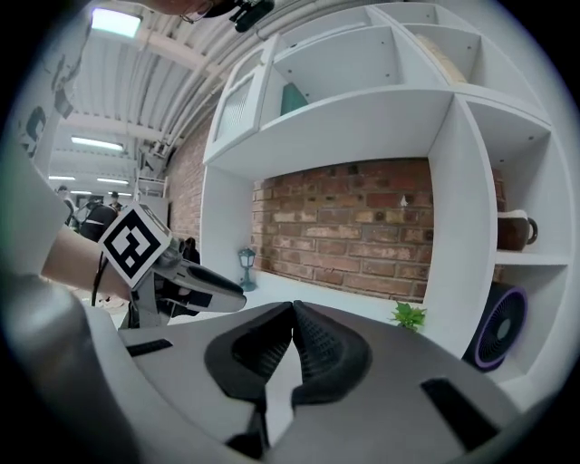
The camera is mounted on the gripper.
The spot at [175, 230] is how far from the camera?
[1] 19.1 cm
[2] 40.2 cm
[3] 84.5 cm
[4] 177.8 cm
4
Is the spot at [229, 115] or the spot at [270, 214] the nearer one?
[1] the spot at [270, 214]
[2] the spot at [229, 115]
2
How far is the spot at [206, 160] to the spot at [229, 115]?
[1] 19.3 cm
[2] 28.0 cm
1
Can you estimate how far the spot at [307, 205] is from the spot at [270, 214]?
[1] 14.8 cm
[2] 21.5 cm
2
How far do you reckon the spot at [175, 230] is from the spot at [314, 268]?
[1] 140.8 cm
[2] 228.2 cm
2
Need depth of the spot at [314, 268] from the camera.
[1] 37.2 cm
[2] 56.9 cm
2
Report the depth value at the spot at [206, 160].
[1] 43.5 cm
[2] 79.6 cm
[3] 23.8 cm
1
Quick one: how much further out is the spot at [307, 205] than the spot at [265, 309]?
[1] 89.5 cm
[2] 50.1 cm
2
